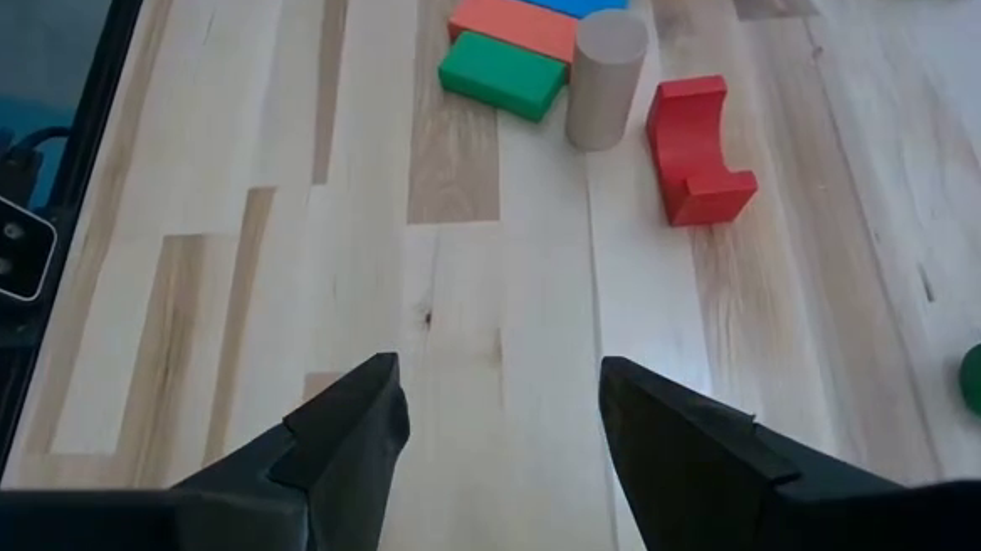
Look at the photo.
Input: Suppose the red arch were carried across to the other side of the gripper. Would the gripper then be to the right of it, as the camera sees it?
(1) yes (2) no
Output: (1)
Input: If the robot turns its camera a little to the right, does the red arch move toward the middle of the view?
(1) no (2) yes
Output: (2)
